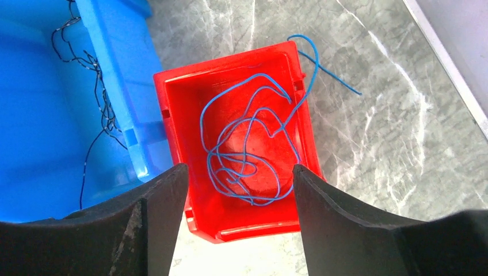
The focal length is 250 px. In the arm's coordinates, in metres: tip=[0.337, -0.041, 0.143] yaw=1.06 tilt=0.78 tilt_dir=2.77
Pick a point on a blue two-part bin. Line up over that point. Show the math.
Blue two-part bin: at (49, 112)
Spot straight below the gripper: (260, 142)
Offset right in the picture ≈ -0.230 m
Offset up in the picture ≈ 0.034 m
Picture right, in the arm's axes = (cos(yaw), sin(yaw)) = (cos(1.06), sin(1.06)) = (0.489, 0.872)
Picture up, in the arm's axes = (-sin(yaw), cos(yaw)) = (-0.872, 0.489)
Move = offset right · picture right + offset up · picture up = -0.230 · (0.489, 0.872) + 0.034 · (-0.872, 0.489) = (-0.142, -0.184) m
Target = tip + move = (0.337, -0.041) + (-0.142, -0.184) = (0.195, -0.225) m
Length of the move = √((-0.142)² + (-0.184)²) = 0.232 m
Lined up before the move (within 0.02 m)? 0.232 ≥ 0.02, so no
